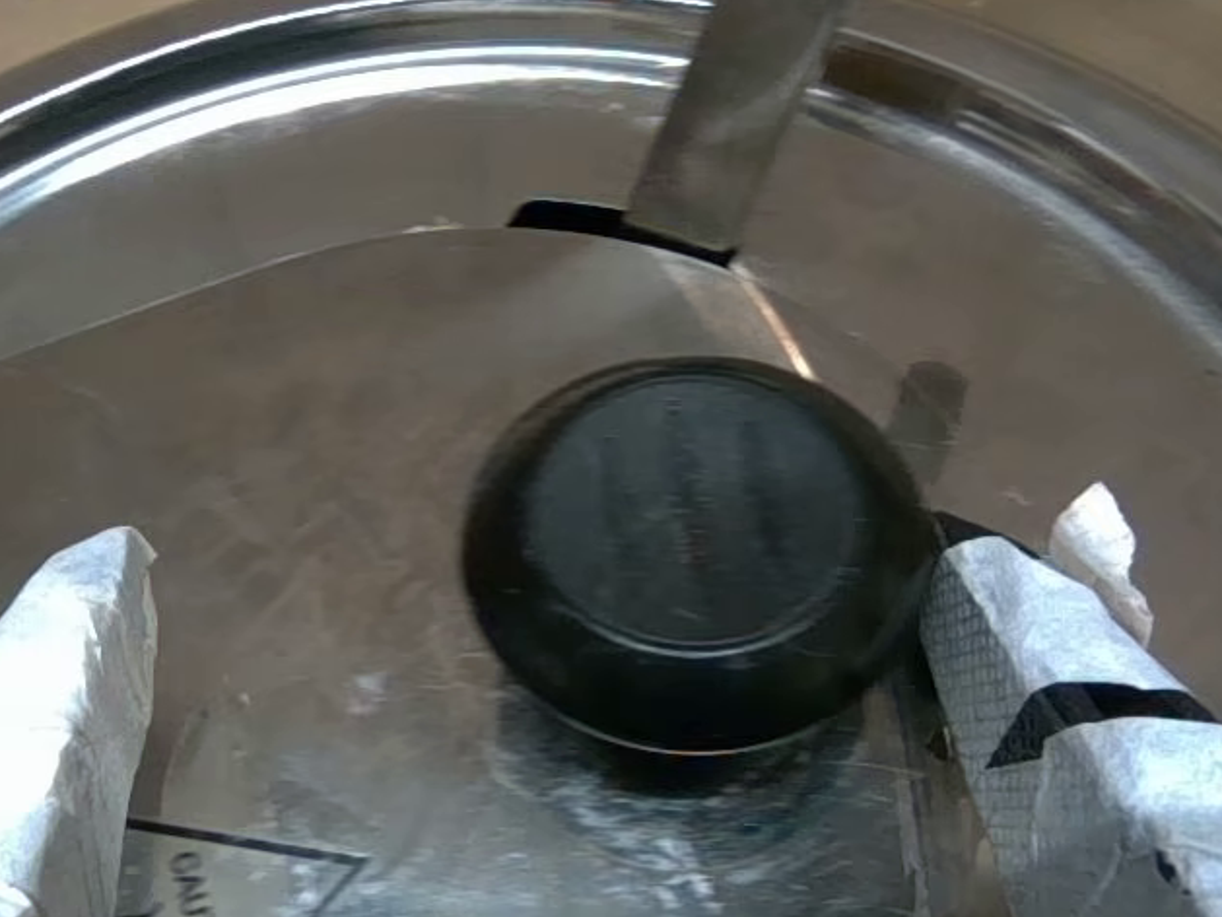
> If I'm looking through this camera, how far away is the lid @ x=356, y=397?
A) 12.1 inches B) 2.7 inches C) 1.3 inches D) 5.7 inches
D
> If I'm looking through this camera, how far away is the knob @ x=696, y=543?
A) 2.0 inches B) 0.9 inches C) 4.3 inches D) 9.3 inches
C
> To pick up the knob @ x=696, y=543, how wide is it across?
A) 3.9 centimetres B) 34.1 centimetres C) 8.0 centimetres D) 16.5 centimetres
A
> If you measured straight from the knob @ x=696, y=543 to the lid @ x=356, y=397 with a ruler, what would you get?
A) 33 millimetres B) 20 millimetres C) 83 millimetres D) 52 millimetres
D
